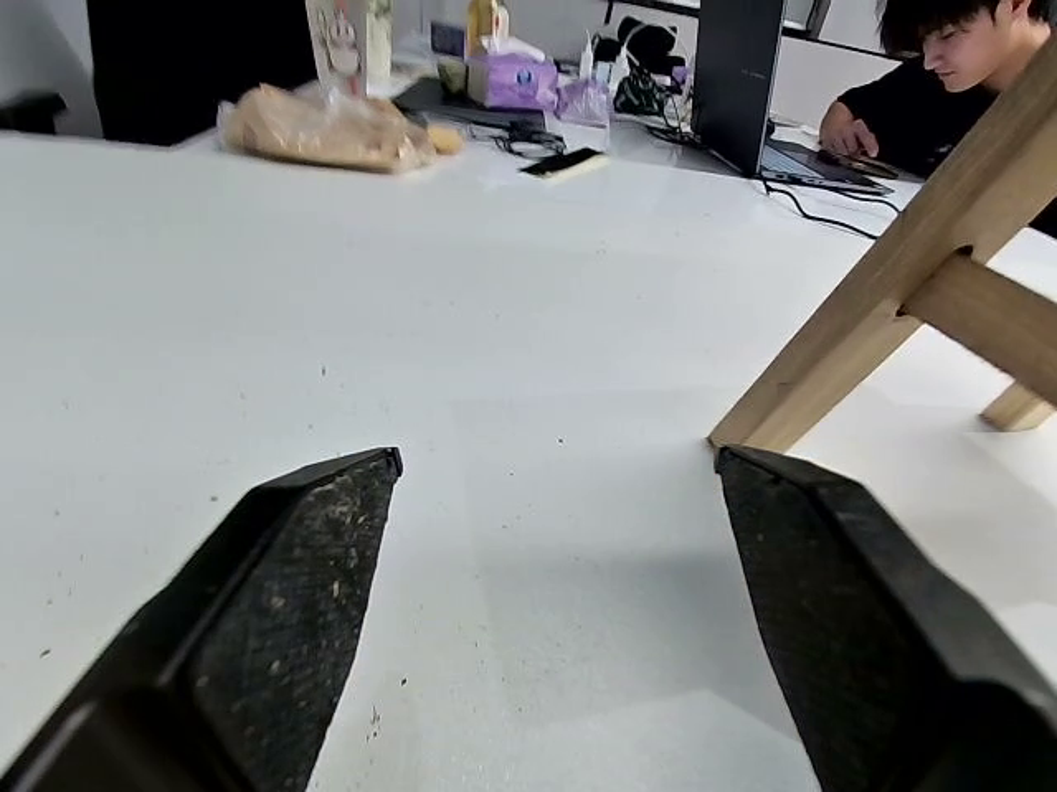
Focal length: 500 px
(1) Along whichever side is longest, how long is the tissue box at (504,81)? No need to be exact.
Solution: about 15 centimetres
